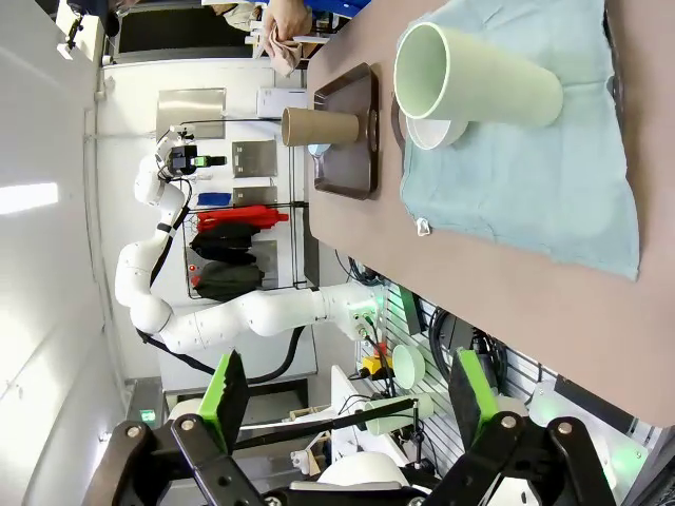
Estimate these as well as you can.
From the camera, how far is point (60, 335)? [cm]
I'd say 281.7 centimeters.
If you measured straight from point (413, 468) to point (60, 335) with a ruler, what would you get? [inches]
approx 133.7 inches
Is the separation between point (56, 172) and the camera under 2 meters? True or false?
false
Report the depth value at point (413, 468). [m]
That's 0.869 meters.
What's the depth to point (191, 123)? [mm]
Somewhere near 3936 millimeters.
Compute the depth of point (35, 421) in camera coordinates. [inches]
Approximately 83.6 inches.
